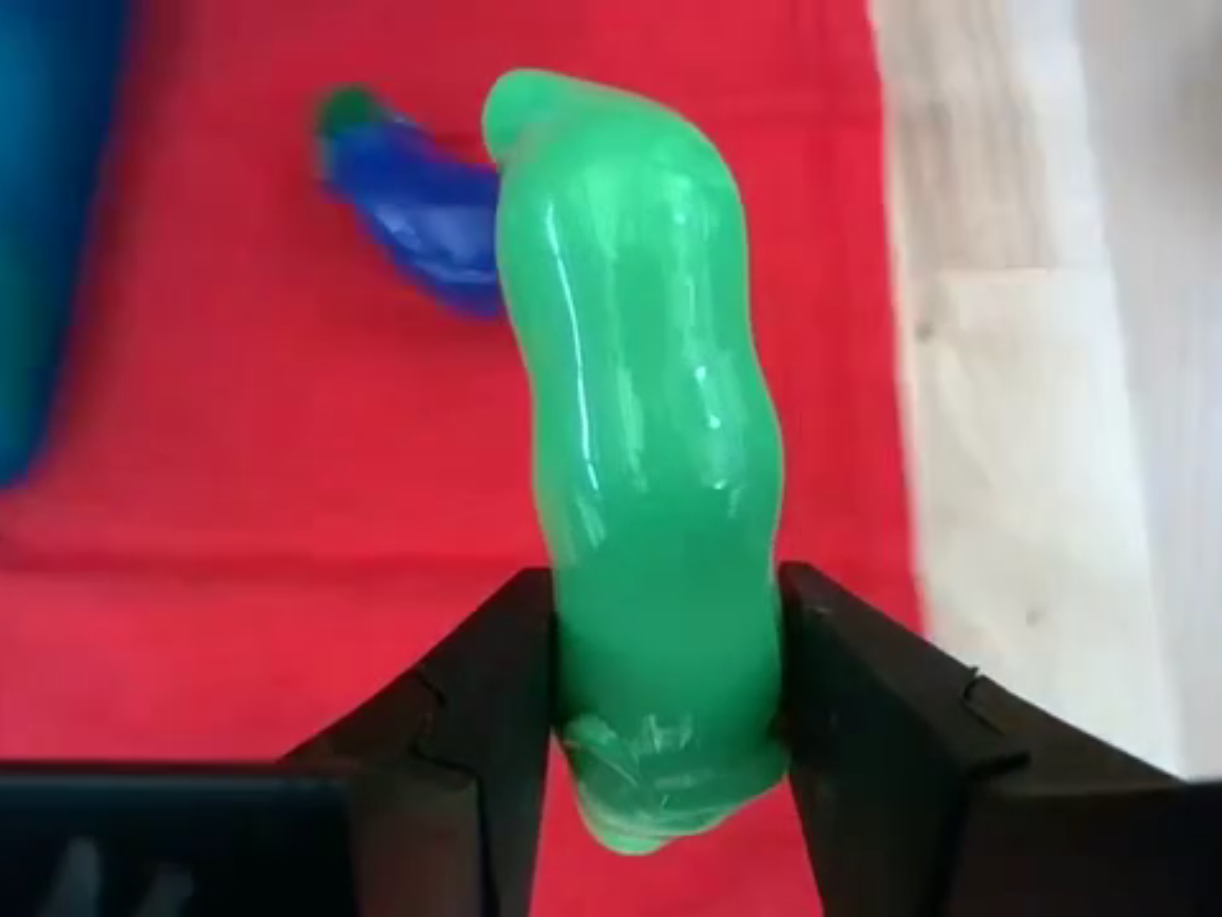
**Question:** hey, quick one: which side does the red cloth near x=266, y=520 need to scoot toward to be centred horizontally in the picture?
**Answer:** right

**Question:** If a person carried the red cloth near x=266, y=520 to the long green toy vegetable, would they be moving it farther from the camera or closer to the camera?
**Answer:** closer

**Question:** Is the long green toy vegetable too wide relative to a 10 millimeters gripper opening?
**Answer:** yes

